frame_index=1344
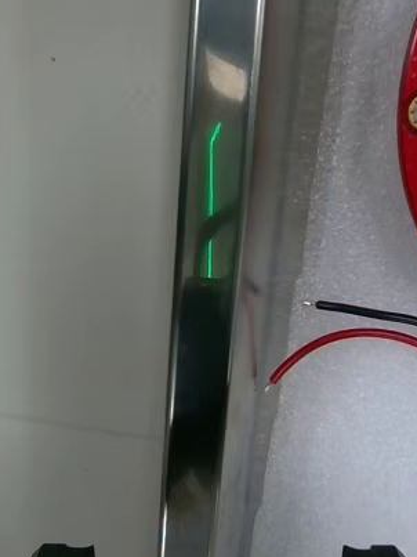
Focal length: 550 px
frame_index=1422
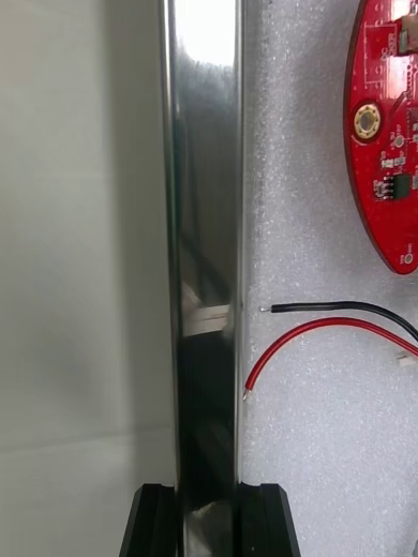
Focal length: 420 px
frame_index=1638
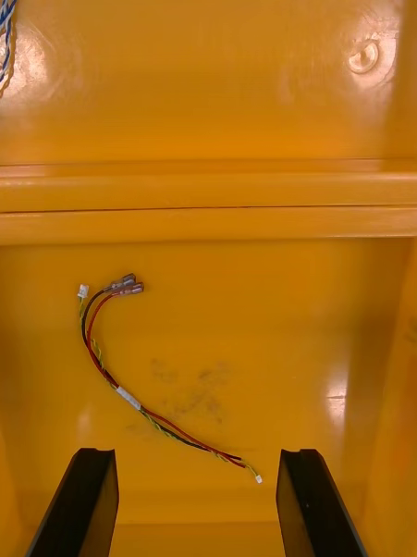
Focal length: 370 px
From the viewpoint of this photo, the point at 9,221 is 16.5 cm away.
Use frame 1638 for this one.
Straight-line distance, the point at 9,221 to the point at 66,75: 9.6 cm.
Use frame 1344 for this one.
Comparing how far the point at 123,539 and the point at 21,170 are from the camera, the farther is the point at 123,539.
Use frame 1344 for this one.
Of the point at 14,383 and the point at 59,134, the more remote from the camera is the point at 14,383.
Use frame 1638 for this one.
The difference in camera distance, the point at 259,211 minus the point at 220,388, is -10.4 cm.
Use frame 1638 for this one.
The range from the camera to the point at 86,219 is 16.6 cm.
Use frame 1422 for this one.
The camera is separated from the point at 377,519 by 15.8 cm.
